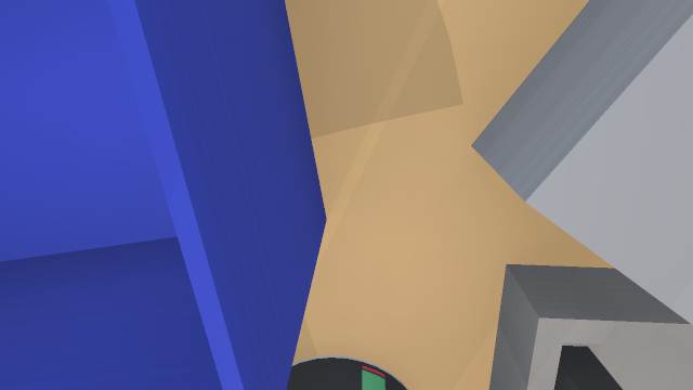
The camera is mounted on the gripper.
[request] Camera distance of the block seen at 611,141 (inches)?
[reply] 3.0 inches.
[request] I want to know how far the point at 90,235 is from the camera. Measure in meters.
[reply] 0.132 meters.
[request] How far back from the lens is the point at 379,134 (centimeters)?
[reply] 12.3 centimeters.
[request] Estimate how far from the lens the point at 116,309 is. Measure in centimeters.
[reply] 9.5 centimeters.
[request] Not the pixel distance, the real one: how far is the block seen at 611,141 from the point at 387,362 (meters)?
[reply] 0.095 meters.
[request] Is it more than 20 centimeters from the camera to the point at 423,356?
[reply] No.
